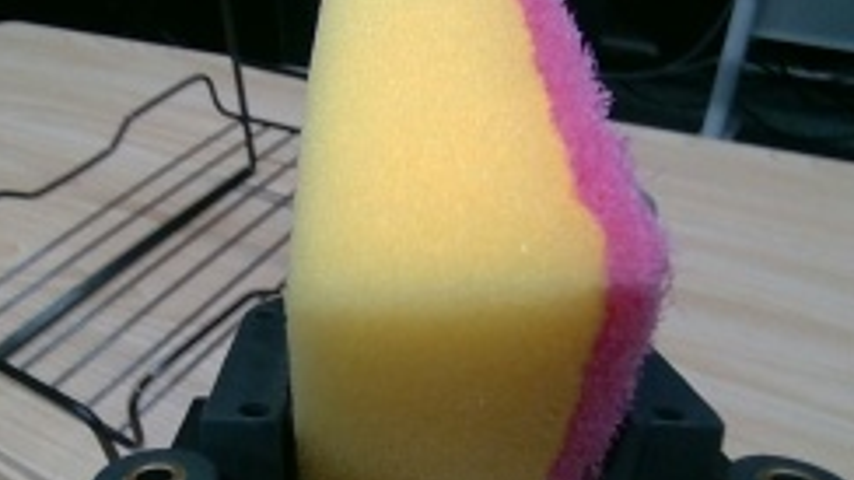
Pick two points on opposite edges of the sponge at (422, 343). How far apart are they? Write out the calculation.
Real size ≈ 2.9 cm
Endpoints: (292, 343), (649, 343)
Size in pixels = 649 - 292 = 357 px
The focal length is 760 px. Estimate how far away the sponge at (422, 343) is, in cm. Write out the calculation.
Distance = focal length * real size / size in pixels = 760 * 2.9 / 357 = 6.2 cm
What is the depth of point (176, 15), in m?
1.49
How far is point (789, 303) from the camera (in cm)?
31.5
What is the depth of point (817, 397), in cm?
27.7
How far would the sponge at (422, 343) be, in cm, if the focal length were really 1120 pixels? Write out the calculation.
Distance = focal length * real size / size in pixels = 1120 * 2.9 / 357 = 9.1 cm
